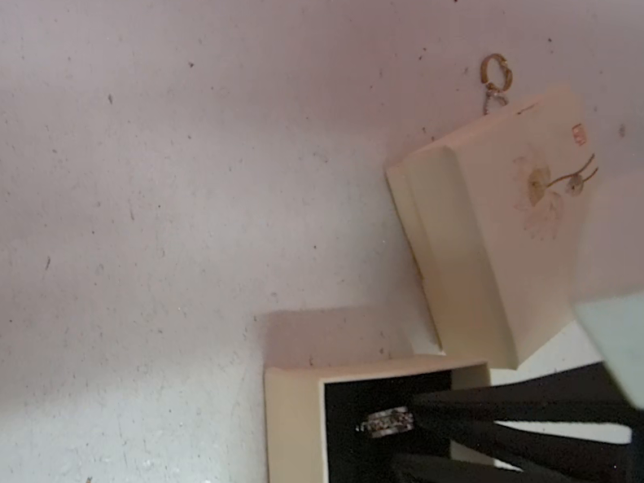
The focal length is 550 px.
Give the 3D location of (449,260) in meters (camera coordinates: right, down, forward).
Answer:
(0.047, 0.008, 0.249)

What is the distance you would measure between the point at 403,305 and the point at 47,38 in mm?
175

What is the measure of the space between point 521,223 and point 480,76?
0.293 ft

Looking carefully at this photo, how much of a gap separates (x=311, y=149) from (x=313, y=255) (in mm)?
40

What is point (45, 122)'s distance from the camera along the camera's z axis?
0.163m

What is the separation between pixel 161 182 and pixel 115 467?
93 mm

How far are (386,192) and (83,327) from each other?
145mm

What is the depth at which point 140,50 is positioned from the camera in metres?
0.188

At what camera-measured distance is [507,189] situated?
0.247 meters

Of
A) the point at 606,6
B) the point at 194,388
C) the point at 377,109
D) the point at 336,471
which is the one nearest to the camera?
the point at 194,388

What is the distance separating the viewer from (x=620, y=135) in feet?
1.256

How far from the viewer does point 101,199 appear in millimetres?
172

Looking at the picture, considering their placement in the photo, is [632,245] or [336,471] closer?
[632,245]

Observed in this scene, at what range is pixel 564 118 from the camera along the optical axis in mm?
276

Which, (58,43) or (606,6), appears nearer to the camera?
(58,43)

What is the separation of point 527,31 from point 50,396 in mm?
296

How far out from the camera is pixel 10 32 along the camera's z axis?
0.159 m

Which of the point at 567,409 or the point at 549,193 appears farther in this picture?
the point at 549,193

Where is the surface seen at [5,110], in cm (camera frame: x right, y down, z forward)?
(-9.8, -4.0, 15.5)

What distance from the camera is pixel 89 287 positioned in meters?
0.166

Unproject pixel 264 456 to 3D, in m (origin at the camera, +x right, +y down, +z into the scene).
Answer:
(-0.022, 0.075, 0.203)

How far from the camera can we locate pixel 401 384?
0.228 metres

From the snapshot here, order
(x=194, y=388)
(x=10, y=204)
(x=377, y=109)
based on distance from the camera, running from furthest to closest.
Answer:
(x=377, y=109)
(x=194, y=388)
(x=10, y=204)
